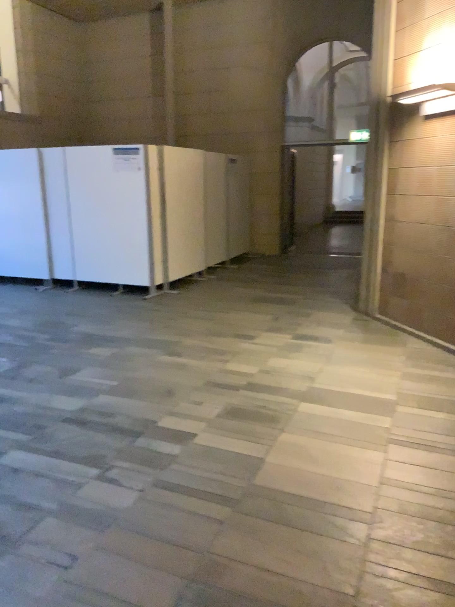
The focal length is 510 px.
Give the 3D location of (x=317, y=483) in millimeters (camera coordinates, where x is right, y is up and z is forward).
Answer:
(454, -931, 2529)

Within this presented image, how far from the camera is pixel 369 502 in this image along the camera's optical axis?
7.81 feet

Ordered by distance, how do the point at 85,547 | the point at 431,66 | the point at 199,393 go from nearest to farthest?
the point at 85,547 < the point at 199,393 < the point at 431,66

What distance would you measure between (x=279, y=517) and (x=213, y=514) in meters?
0.30

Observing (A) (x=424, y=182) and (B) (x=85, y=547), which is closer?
(B) (x=85, y=547)

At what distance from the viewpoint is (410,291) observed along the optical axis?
4.93m

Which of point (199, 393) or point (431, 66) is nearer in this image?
point (199, 393)

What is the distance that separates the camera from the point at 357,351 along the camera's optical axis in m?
4.45

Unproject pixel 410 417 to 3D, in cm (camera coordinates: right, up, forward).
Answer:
(116, -76, 321)

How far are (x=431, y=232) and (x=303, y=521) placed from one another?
10.3 ft

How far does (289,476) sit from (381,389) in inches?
53.1

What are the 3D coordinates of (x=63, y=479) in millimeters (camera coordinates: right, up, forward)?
(-819, -918, 2557)

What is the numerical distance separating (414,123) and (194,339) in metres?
2.85

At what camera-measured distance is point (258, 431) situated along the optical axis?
10.0 ft

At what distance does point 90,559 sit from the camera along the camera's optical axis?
201cm

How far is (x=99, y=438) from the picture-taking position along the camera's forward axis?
2955 millimetres

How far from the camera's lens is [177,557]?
6.68 feet

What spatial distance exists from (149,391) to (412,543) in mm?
2036

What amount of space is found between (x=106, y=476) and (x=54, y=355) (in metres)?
2.06

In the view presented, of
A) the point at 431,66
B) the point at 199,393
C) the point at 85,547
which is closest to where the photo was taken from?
the point at 85,547

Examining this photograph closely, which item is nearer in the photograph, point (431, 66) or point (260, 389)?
point (260, 389)

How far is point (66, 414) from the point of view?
10.7 feet

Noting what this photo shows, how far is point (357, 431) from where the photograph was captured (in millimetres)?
3041
